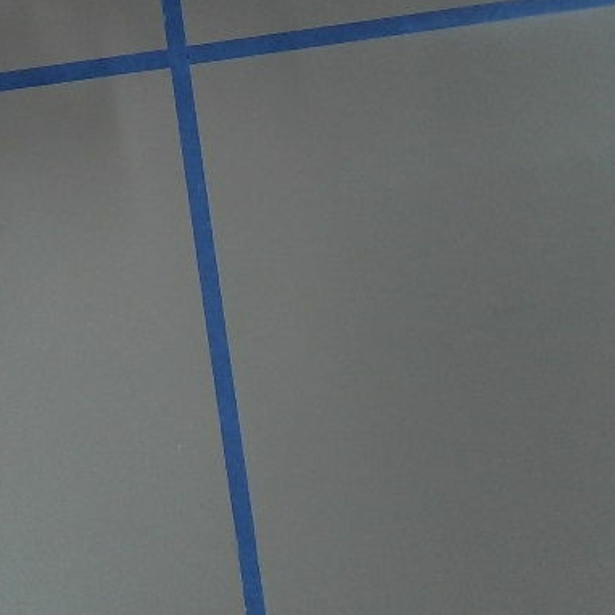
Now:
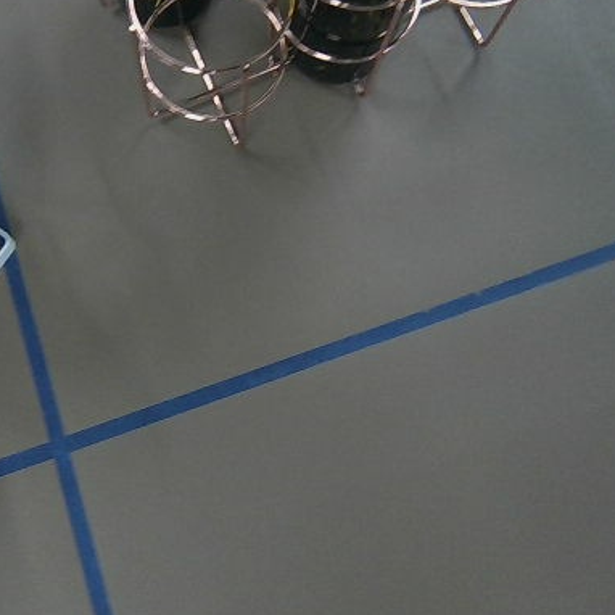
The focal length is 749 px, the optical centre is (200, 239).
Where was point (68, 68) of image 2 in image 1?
out of view
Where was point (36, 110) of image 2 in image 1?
out of view
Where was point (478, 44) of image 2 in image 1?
out of view
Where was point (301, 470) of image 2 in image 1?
[443, 133]
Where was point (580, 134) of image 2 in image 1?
out of view
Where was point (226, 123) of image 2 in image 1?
out of view
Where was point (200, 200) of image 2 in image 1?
out of view
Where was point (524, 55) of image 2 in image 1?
out of view
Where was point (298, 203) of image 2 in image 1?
out of view
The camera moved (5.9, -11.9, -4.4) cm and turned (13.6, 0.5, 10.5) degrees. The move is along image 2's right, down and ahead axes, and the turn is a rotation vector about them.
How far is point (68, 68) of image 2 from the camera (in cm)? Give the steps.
Match in image 1: out of view, so can't triangulate
Estimated depth ≈ 49.6 cm
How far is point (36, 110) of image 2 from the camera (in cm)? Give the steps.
Match in image 1: out of view, so can't triangulate
Estimated depth ≈ 48.8 cm
